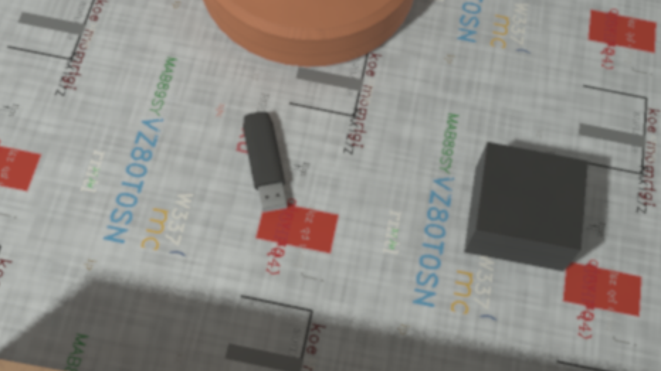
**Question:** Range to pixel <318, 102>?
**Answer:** About 494 millimetres.

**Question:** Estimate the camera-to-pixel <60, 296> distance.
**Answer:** About 447 millimetres.

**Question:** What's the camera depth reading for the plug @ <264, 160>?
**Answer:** About 468 millimetres.

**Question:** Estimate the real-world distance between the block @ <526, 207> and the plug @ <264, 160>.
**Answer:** About 129 millimetres.

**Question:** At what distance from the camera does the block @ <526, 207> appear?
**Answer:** About 440 millimetres.

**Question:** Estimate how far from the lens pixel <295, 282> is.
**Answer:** About 455 millimetres.

